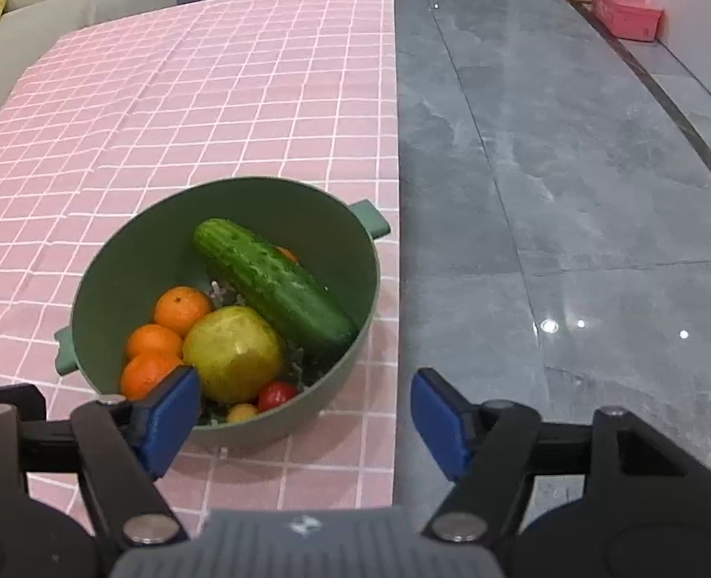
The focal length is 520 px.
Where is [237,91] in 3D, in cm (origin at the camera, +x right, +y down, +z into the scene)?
(-14.4, -24.5, 60.6)

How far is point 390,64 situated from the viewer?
24.60 inches

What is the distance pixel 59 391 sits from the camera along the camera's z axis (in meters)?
0.347

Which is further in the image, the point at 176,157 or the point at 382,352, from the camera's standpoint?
the point at 176,157

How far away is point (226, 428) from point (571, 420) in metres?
0.639

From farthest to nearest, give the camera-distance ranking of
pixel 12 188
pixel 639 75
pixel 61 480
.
1. pixel 639 75
2. pixel 12 188
3. pixel 61 480

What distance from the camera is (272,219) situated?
1.229 ft

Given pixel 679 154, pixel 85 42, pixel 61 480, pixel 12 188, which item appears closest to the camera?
pixel 61 480

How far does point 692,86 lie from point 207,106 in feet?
4.954

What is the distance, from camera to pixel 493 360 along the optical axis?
2.676 feet

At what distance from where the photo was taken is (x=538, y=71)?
1.386 meters

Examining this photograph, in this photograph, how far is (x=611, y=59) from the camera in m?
1.433

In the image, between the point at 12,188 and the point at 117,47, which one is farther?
the point at 117,47

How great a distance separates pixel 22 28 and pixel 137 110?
2.282ft

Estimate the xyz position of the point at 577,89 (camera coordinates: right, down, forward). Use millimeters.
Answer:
(641, -549, 1316)

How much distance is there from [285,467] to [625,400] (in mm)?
641

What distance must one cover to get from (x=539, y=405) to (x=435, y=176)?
561mm

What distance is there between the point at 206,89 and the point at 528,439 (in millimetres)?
636

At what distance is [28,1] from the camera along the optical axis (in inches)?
44.61

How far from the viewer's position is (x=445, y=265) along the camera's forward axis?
0.949m

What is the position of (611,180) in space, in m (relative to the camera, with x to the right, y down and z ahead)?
(0.579, -0.231, 1.061)

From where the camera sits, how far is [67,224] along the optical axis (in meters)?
0.467
